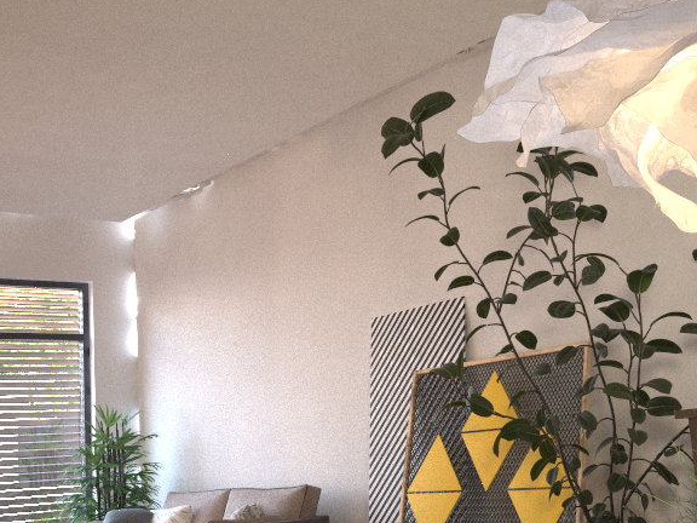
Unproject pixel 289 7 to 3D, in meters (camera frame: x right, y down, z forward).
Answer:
(-0.31, -1.34, 5.69)

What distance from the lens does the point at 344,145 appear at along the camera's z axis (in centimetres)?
785

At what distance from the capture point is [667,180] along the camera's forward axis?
550cm

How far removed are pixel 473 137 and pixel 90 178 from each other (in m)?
6.72

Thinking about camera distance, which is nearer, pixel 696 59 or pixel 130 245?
pixel 696 59

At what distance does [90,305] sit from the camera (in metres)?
10.3

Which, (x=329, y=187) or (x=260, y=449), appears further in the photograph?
(x=260, y=449)

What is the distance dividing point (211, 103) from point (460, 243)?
188 cm

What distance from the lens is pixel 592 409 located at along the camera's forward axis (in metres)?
5.81

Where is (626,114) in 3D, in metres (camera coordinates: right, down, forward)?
(0.63, -0.33, 2.40)

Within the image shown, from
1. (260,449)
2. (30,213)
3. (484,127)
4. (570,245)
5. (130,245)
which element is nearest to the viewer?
(484,127)

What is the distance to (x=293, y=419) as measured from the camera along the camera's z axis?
8.17 metres

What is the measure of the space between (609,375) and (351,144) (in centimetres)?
287

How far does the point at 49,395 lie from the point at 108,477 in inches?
54.6

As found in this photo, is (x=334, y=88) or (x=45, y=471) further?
(x=45, y=471)

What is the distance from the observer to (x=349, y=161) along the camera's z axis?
7790mm

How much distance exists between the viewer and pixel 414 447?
6.75 m

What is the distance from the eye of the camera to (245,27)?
5902mm

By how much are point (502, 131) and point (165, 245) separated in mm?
7967

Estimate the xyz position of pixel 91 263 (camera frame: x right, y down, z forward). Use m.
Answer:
(-2.45, 0.02, 10.32)

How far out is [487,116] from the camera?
2.34 m

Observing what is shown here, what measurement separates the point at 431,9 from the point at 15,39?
7.43 ft

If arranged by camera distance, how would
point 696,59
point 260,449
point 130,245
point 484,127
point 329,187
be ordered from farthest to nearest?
point 130,245
point 260,449
point 329,187
point 484,127
point 696,59
